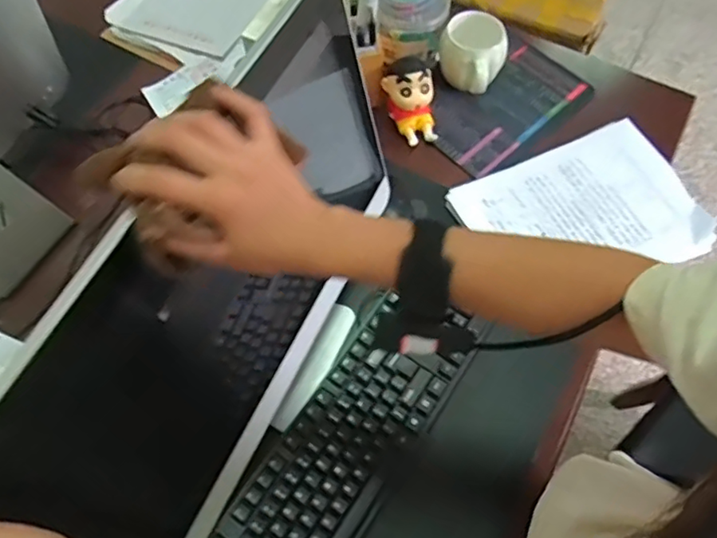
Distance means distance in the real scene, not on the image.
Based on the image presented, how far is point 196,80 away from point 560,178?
1.815 feet

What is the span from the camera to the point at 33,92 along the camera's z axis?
2.535 feet

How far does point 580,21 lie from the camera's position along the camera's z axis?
1.229m

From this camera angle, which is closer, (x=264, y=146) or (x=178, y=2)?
(x=264, y=146)

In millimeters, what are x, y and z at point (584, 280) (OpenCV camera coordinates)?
(142, 7, 365)

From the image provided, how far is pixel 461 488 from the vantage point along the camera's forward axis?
612 millimetres

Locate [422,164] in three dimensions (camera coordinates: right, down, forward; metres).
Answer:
(0.092, -0.149, 0.829)

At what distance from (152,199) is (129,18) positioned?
0.721m

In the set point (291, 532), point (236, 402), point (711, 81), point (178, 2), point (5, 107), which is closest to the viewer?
point (291, 532)

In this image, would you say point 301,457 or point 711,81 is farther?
point 711,81

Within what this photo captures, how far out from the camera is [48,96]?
781 millimetres

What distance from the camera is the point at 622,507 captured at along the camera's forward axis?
448 millimetres

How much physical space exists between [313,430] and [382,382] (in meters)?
0.093

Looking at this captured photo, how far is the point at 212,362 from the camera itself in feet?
2.386

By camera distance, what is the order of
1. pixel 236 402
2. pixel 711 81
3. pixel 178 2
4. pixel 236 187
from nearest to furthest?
pixel 236 187 → pixel 236 402 → pixel 178 2 → pixel 711 81

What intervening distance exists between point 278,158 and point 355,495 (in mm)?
377

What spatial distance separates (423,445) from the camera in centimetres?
62.8

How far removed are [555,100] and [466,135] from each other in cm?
14.9

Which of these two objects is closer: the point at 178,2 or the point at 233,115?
the point at 233,115

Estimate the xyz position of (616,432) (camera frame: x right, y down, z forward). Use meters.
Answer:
(0.600, 0.378, 1.344)

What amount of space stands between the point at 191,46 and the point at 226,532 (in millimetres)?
687

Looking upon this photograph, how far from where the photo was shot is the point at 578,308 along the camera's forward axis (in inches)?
14.33

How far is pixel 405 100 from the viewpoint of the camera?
802mm
